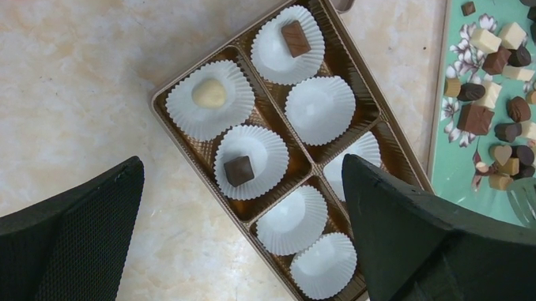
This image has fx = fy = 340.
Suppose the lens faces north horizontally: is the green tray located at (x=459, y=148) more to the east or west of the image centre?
East.
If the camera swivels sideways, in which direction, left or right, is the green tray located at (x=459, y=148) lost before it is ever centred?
Left.
